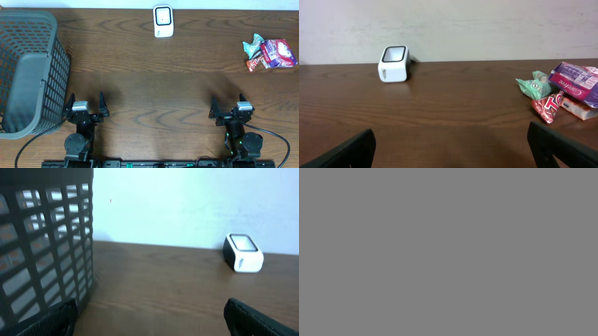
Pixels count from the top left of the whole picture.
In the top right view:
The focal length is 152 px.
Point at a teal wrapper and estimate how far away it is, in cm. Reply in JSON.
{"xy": [536, 84], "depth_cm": 37.2}
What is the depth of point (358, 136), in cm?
8.1
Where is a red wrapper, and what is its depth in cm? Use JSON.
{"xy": [550, 107], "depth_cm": 30.7}
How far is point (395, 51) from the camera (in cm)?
51.6
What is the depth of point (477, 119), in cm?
33.7
